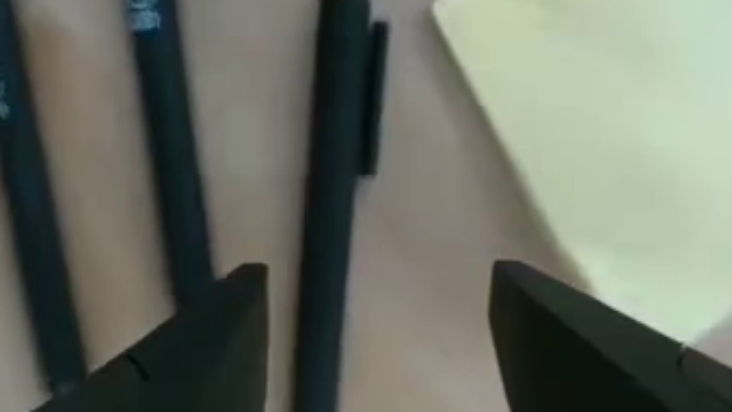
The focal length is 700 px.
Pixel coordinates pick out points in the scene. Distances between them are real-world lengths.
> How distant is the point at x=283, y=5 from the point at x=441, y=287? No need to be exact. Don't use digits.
Six centimetres.
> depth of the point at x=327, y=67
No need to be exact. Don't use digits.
Thirteen centimetres.
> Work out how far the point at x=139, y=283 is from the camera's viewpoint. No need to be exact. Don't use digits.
Fourteen centimetres.
